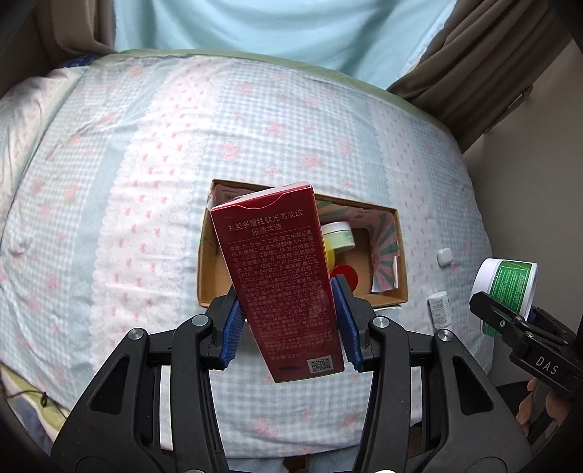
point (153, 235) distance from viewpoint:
335 millimeters
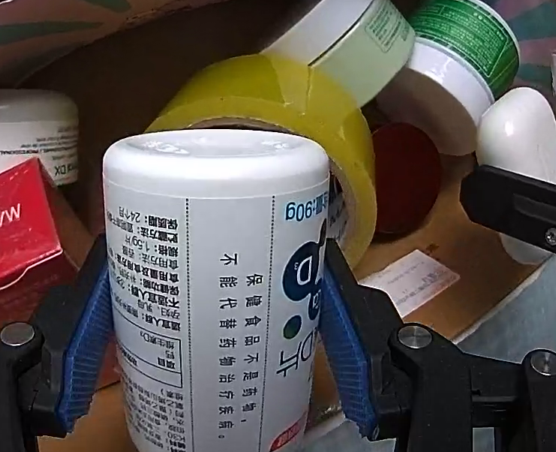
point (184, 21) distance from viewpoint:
196 millimeters
